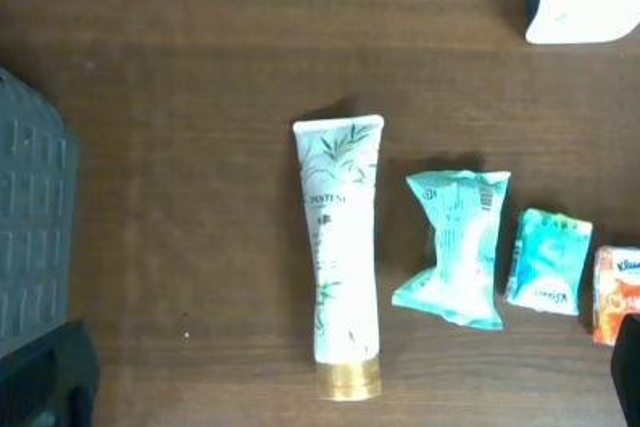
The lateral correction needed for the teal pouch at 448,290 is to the right.
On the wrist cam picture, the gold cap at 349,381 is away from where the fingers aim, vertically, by 24 cm down.
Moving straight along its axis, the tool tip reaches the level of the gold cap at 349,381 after 20 cm.
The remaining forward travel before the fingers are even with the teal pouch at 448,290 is 23 cm.
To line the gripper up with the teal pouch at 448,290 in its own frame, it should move 7 cm right and 18 cm down.
